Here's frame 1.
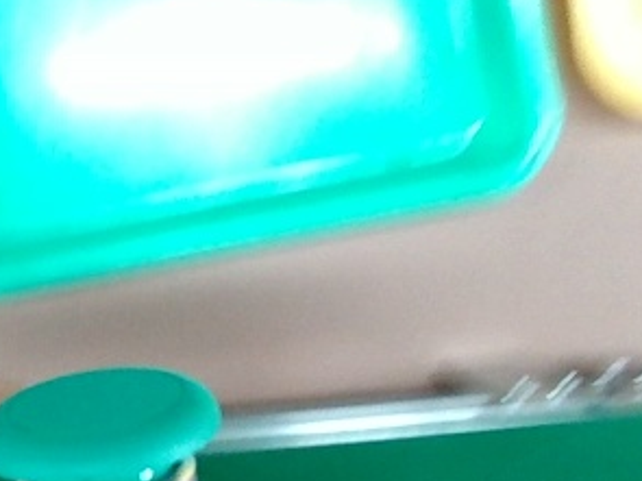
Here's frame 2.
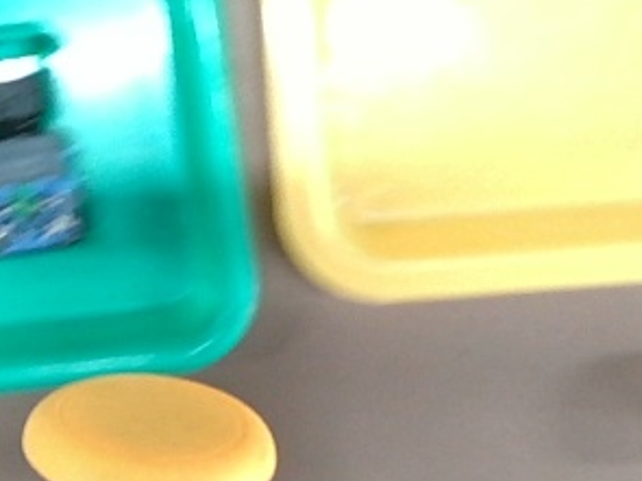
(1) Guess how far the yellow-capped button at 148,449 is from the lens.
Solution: 13.3 cm
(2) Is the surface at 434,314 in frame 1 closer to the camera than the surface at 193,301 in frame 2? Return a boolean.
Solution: False
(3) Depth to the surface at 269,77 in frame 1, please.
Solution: 34.1 cm
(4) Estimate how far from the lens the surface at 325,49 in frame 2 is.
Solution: 31.3 cm
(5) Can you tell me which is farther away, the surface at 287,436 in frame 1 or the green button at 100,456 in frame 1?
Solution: The surface at 287,436 in frame 1
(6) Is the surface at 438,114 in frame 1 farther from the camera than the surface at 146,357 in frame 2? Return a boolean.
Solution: True
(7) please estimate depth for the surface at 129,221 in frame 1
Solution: 33.2 cm
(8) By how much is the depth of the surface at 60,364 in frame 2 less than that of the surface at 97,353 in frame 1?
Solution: 4.5 cm
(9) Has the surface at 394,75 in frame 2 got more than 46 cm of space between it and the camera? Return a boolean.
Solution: False
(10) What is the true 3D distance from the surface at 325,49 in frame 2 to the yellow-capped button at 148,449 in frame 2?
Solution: 20.9 cm
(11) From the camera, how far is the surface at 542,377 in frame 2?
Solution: 34.4 cm
